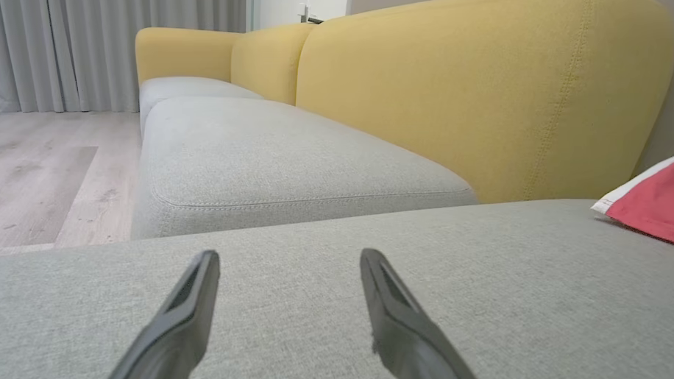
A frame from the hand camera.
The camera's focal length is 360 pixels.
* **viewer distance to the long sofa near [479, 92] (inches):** 29.3
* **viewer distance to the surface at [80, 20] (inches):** 107.2
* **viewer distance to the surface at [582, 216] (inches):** 16.5
